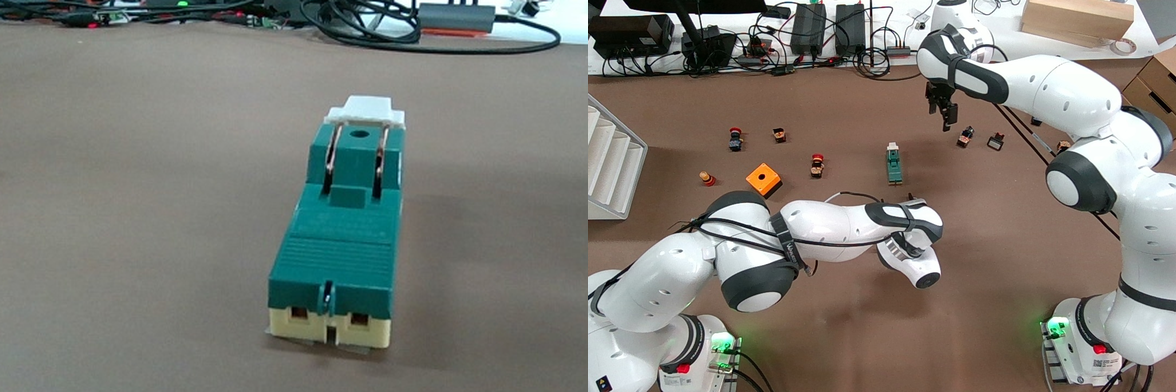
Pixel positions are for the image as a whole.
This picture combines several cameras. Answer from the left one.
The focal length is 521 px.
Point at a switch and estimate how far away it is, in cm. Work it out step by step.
Pixel: (338, 237)
Endpoints: (292, 215), (400, 225)
Apparent size = sqrt((400 - 292)**2 + (225 - 215)**2) = 108 px
Actual size ~ 4.4 cm
Depth = focal length * actual size / apparent size = 521 * 4.4 / 108 = 21.2 cm
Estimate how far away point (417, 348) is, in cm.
19.0
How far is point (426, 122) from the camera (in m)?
0.383
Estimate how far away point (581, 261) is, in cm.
23.6
